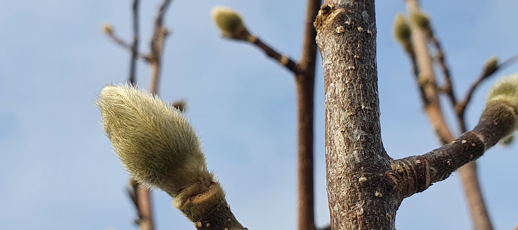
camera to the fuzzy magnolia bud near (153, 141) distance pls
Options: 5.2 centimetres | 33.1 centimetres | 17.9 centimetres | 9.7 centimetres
17.9 centimetres

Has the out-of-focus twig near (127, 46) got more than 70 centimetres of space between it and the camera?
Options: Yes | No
No

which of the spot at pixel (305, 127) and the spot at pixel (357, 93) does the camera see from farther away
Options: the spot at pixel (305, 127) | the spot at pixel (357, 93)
the spot at pixel (305, 127)

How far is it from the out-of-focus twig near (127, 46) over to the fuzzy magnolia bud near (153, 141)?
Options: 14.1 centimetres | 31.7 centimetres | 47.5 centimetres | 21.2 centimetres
21.2 centimetres

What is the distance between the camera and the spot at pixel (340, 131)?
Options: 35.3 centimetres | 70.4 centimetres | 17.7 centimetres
17.7 centimetres

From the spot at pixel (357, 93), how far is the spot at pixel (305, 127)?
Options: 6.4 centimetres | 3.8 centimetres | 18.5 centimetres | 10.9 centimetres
6.4 centimetres

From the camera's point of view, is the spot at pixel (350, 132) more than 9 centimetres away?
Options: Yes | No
Yes

